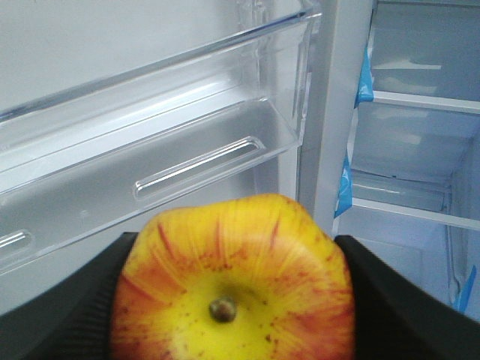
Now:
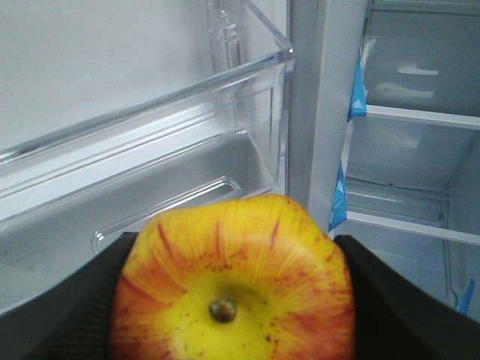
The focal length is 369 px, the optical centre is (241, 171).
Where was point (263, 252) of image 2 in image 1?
moved
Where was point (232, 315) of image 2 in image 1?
on the gripper
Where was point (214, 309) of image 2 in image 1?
on the gripper
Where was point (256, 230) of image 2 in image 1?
moved
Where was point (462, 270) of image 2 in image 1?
[464, 258]
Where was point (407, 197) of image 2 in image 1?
[410, 189]
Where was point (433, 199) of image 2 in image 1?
[436, 191]
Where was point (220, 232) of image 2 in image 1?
moved
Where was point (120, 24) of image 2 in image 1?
out of view
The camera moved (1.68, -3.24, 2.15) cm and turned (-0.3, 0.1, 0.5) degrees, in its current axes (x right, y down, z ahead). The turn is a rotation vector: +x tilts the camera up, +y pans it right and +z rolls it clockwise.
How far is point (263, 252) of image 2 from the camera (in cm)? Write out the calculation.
Match in image 1: it moved, so can't triangulate
Depth ≈ 8.4 cm
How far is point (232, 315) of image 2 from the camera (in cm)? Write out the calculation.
Match in image 1: it moves with the camera, so can't triangulate
Depth ≈ 7.6 cm
